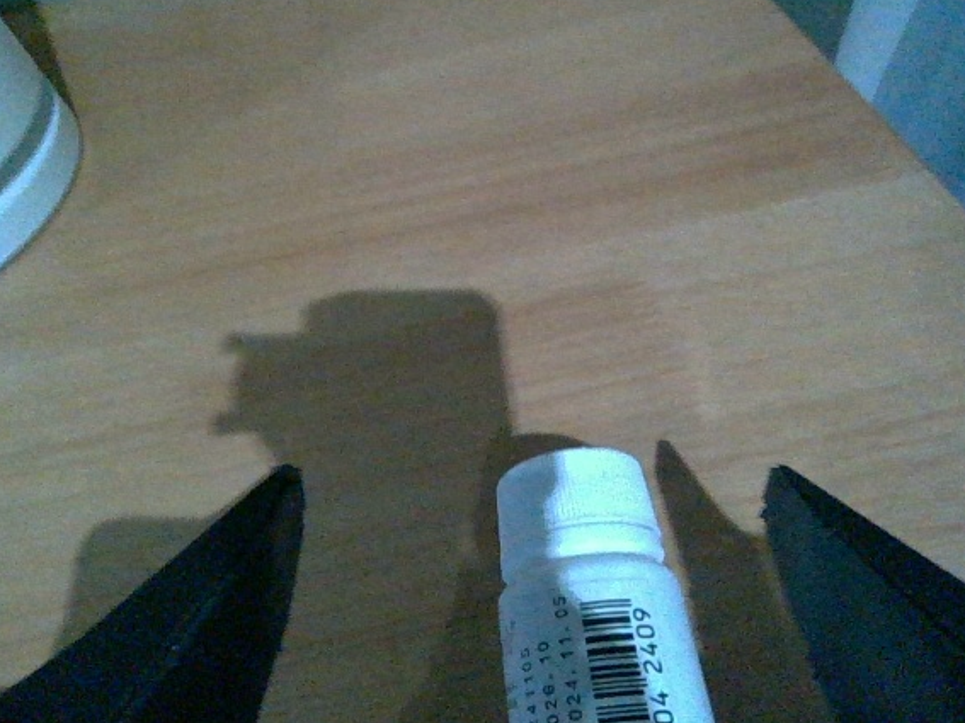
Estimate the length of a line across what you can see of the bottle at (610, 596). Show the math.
True size ≈ 2.8 cm
Opposite edges: (501, 606), (679, 590)
Apparent size = √((679 - 501)² + (606 - 590)²) = 179 px
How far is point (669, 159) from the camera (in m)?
0.192
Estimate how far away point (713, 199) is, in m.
0.181
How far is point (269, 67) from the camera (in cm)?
24.1
